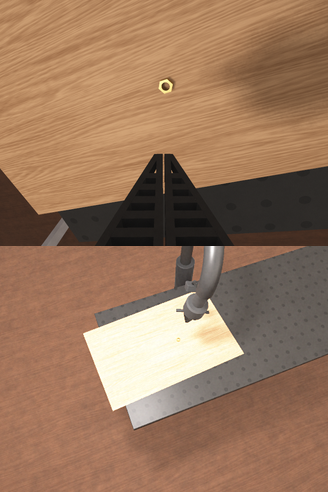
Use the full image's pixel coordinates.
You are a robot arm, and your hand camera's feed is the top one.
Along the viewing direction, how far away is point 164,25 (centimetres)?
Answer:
Approx. 21.6 cm
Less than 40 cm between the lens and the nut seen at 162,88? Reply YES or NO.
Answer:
YES
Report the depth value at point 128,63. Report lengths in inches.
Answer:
Approx. 9.5 in
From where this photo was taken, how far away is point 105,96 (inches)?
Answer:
Approx. 10.4 in
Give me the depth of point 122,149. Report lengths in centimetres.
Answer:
Approx. 29.9 cm
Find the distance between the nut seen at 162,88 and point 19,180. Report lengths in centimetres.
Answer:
Approx. 33.9 cm
